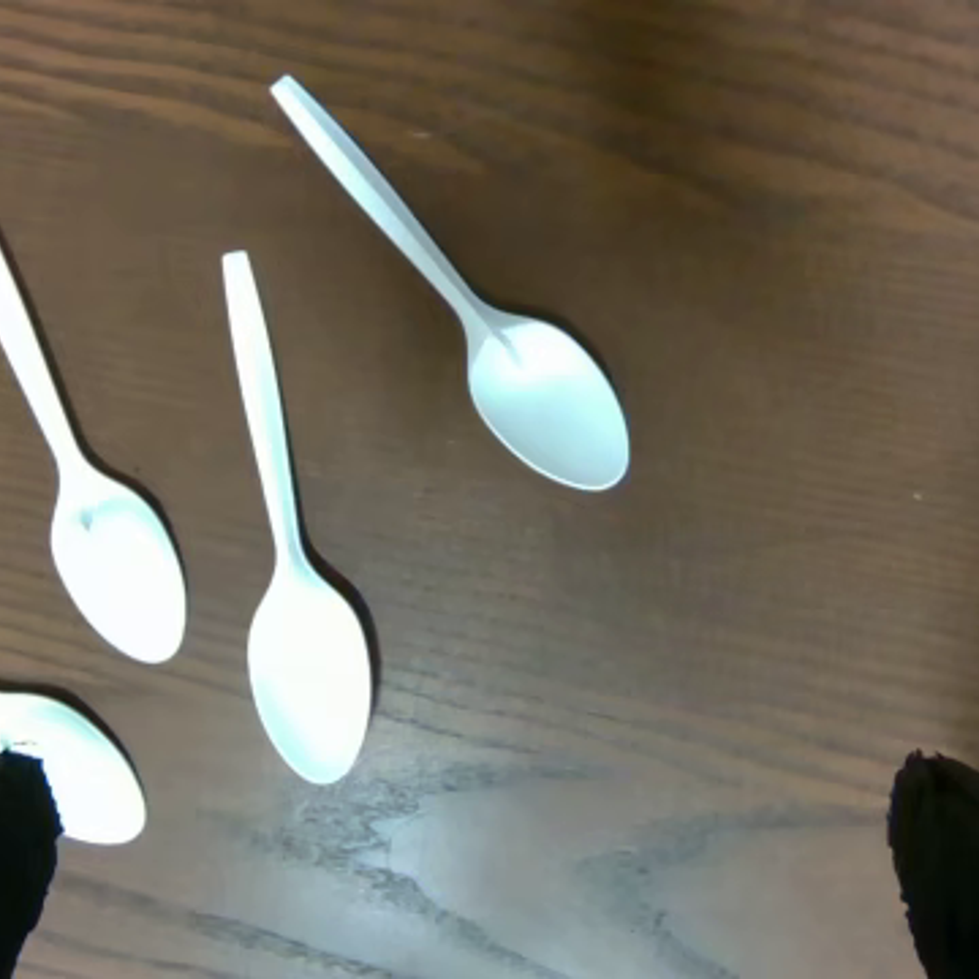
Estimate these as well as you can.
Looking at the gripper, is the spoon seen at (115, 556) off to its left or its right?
left

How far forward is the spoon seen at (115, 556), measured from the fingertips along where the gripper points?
0.173 m

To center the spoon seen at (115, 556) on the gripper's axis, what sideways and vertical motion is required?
0.111 m to the left / 0.070 m down

